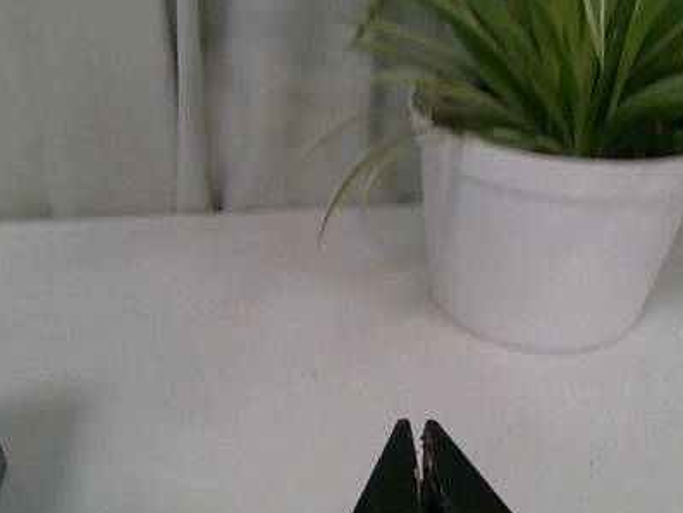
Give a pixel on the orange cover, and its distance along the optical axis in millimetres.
This photo doesn't show any orange cover.

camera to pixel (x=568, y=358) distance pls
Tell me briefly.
It's 423mm away.

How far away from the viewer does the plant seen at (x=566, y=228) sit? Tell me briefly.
Its depth is about 372mm.

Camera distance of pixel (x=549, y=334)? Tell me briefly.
It's roughly 420mm from the lens.

